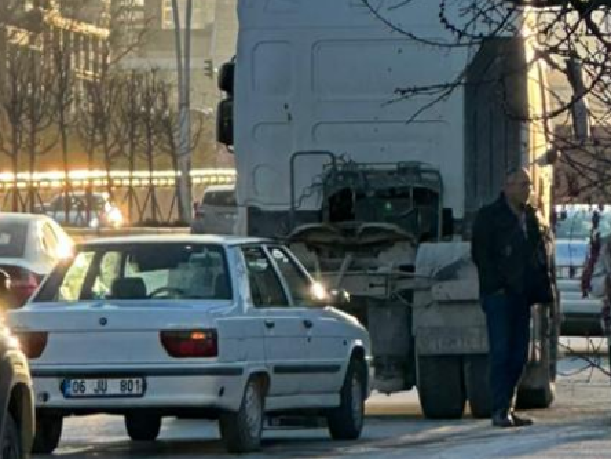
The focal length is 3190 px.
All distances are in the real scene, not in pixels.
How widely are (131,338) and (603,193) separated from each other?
39.5ft

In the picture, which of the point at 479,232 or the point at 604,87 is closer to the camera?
the point at 604,87

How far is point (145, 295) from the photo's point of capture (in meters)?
23.1

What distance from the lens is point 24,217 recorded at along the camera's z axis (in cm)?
3229

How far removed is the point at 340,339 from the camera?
78.7ft

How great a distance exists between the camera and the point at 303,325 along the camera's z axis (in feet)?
76.7

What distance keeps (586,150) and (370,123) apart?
1755 cm

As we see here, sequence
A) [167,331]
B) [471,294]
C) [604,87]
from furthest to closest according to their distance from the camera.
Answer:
[471,294]
[167,331]
[604,87]

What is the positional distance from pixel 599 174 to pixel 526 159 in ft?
59.6

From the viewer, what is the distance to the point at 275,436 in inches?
997

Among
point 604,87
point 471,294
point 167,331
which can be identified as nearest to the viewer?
point 604,87

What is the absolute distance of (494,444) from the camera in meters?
23.3

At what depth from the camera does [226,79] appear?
28.9 m

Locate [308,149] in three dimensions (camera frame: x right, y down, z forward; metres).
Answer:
(0.03, -0.70, 28.16)

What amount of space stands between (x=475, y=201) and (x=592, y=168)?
695 inches

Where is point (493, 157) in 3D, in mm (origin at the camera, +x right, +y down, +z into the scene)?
(1652, -629, 28119)

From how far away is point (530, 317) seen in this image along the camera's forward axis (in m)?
26.0

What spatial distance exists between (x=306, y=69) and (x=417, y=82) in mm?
1168

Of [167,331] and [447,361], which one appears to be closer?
[167,331]

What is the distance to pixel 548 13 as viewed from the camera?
9995 mm

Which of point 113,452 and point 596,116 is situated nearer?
point 596,116

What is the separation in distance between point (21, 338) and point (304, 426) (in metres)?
4.68

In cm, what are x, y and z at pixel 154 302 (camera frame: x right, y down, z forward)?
(-106, 51, 2245)
